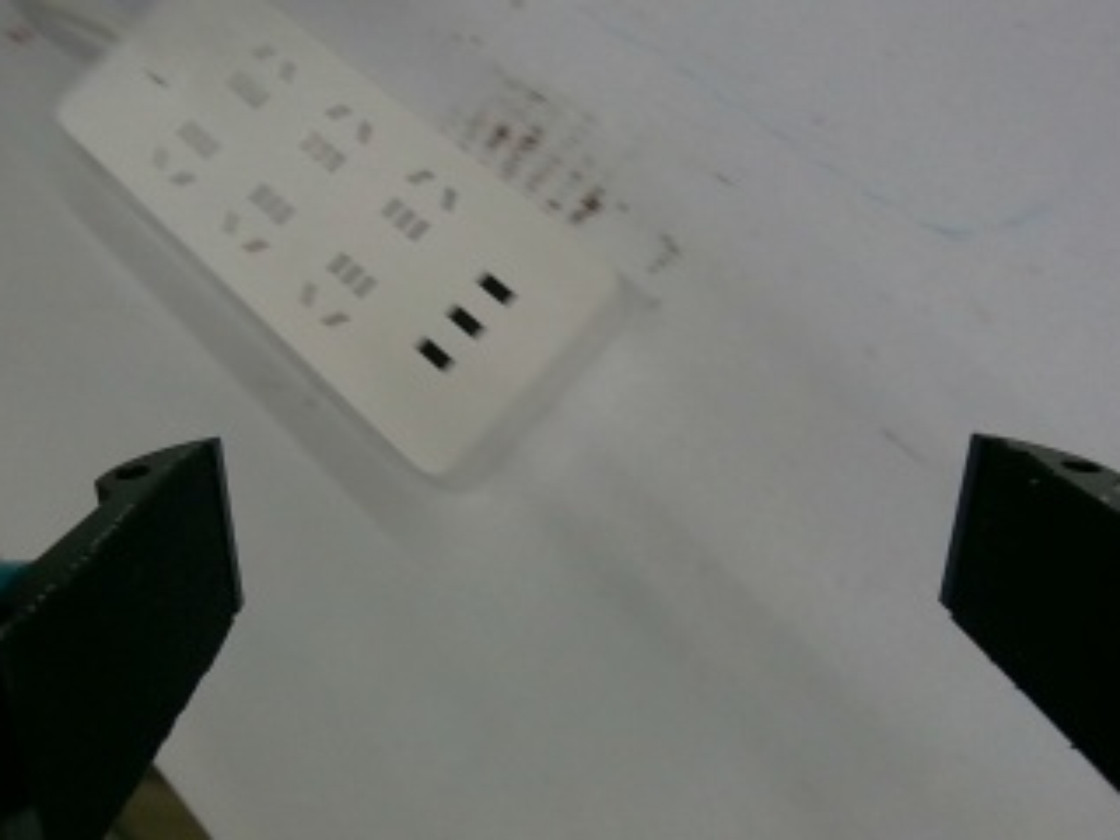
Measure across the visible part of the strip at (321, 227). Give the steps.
True size ≈ 8.7 cm
Edges: (246, 310), (421, 119)
Size in the image = sqrt((421 - 246)^2 + (310 - 119)^2) = 259 px
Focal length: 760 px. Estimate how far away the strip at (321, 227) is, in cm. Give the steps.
Depth = focal length * true size / size in the image = 760 * 8.7 / 259 = 25.5 cm
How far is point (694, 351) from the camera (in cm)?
24.9
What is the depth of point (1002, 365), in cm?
23.0
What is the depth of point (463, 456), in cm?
22.9
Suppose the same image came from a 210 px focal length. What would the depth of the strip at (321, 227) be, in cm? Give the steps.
Depth = focal length * true size / size in the image = 210 * 8.7 / 259 = 7.1 cm
